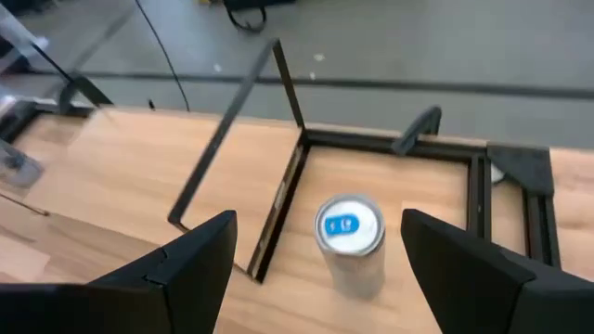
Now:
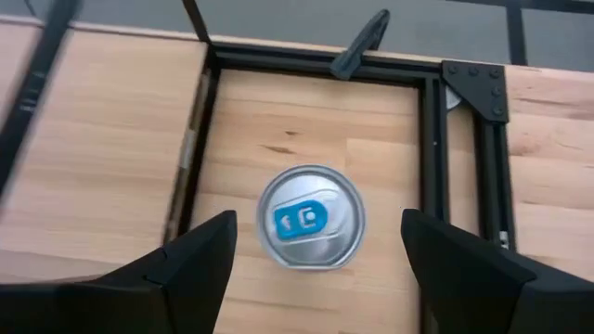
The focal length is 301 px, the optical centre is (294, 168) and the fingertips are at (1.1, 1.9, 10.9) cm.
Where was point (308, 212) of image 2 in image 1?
[347, 220]
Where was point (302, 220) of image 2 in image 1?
[343, 225]
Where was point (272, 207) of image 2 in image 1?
[325, 218]
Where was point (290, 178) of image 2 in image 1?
[339, 202]
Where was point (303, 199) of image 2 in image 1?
[349, 212]
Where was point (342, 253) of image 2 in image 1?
[368, 247]
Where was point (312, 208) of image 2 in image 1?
[350, 218]
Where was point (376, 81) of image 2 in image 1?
[431, 158]
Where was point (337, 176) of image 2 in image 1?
[370, 203]
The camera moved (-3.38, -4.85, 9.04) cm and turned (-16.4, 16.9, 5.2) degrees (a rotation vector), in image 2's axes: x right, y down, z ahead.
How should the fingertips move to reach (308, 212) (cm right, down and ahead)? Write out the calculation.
Match in image 1: (347, 220)
Lens distortion: small
Corrected for the turn = (347, 220) rotated by (16.4, -16.9, -5.2) degrees = (257, 132)
Shift in y = 132 - 212 = -80 px
Pixels from centre = 132 - 168 = -36 px
Depth = (focal length · move down - pixels from centre · move ahead) / shift = (301 · (-4.85) - (-36) · 9.04) / (-80) = (-1459.85 - (-325.44)) / (-80) = -1134.41 / (-80) = 14.2 cm
Right of the camera = (x - centre x) · depth / focal length = (308 - 294) · 14.2 / 301 = 0.7 cm
Down from the camera = (y - centre y) · depth / focal length = (212 - 168) · 14.2 / 301 = 2.1 cm
Offset = (right, down, depth) - fingertips = (0.7, 2.1, 14.2) - (1.1, 1.9, 10.9) = (-0.4, 0.2, 3.3) cm
If I closed now, would that point be between the fingertips? no
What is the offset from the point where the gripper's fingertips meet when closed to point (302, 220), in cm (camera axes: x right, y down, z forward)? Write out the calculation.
Match in image 1: (343, 225)
Lens distortion: small
Corrected for the turn = (343, 225) rotated by (16.4, -16.9, -5.2) degrees = (254, 137)
Shift in y = 137 - 220 = -83 px
Pixels from centre = 137 - 168 = -31 px
Depth = (focal length · move down - pixels from centre · move ahead) / shift = (301 · (-4.85) - (-31) · 9.04) / (-83) = (-1459.85 - (-280.24)) / (-83) = -1179.61 / (-83) = 14.2 cm
Right of the camera = (x - centre x) · depth / focal length = (302 - 294) · 14.2 / 301 = 0.4 cm
Down from the camera = (y - centre y) · depth / focal length = (220 - 168) · 14.2 / 301 = 2.5 cm
Offset = (right, down, depth) - fingertips = (0.4, 2.5, 14.2) - (1.1, 1.9, 10.9) = (-0.7, 0.6, 3.3) cm
If I closed now, would that point be between the fingertips? no
